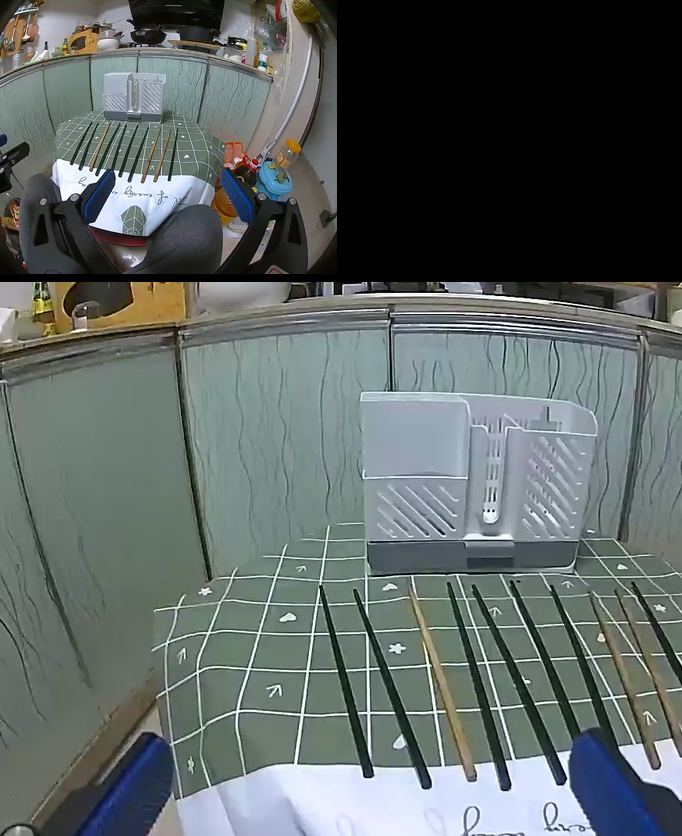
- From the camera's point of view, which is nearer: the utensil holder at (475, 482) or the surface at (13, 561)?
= utensil holder at (475, 482)
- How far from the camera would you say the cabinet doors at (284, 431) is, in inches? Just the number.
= 36.8
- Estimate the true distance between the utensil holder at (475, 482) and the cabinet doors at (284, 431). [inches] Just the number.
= 21.9
